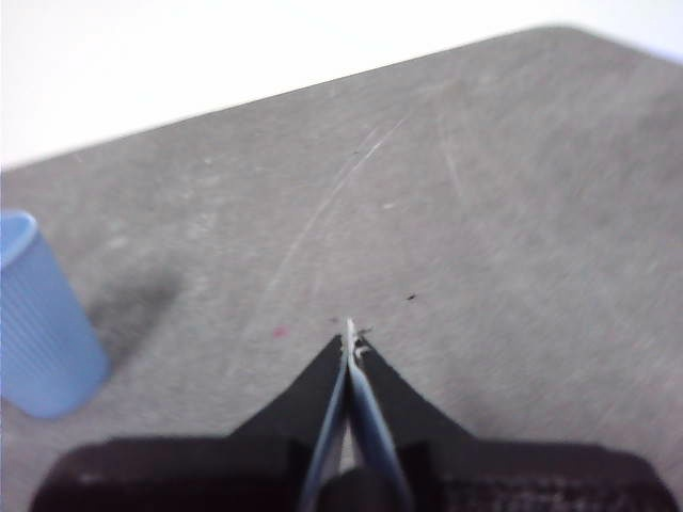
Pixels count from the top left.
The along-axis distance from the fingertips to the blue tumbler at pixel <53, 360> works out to 12.2 cm.
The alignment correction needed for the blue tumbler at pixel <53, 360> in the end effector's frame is 17.0 cm to the left and 8.5 cm down.
